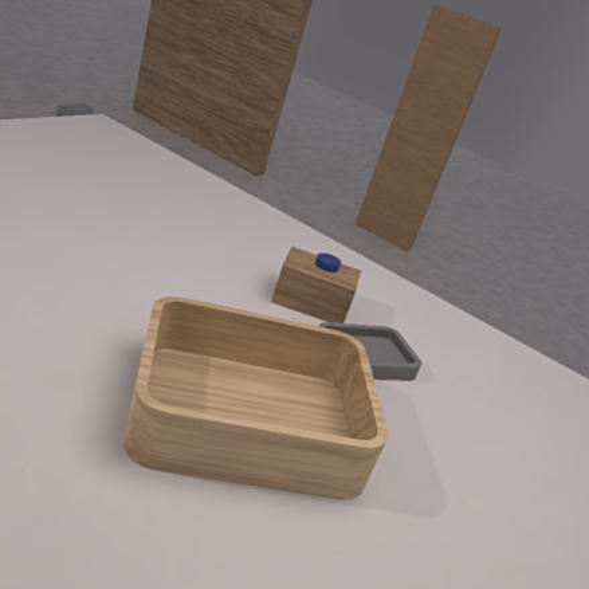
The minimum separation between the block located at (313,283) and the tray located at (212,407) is 99 millimetres.
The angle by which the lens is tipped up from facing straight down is 63°.
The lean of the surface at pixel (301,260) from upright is 90°.
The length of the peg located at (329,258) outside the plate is 9 millimetres.
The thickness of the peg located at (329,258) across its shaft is 26 millimetres.
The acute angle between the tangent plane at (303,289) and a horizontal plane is 90°.
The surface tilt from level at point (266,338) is 90°.
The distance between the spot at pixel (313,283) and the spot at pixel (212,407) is 200 millimetres.
